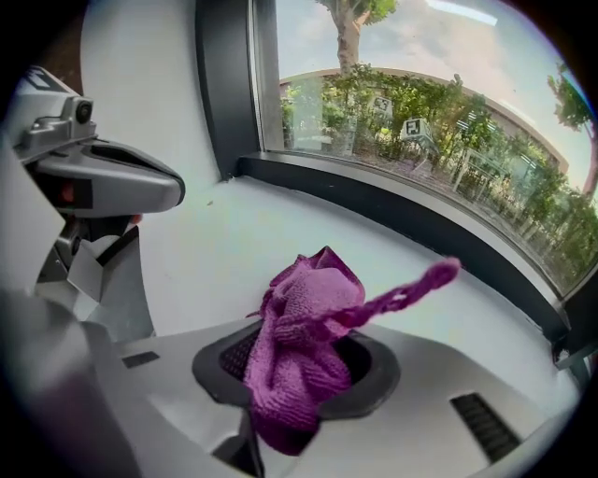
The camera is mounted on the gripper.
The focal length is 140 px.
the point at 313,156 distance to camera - 11.7 inches.
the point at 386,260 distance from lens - 6.3 inches.
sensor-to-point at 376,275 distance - 5.8 inches.
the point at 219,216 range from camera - 9.2 inches.
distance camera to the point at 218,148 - 11.0 inches.
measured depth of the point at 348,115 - 8.3 inches.
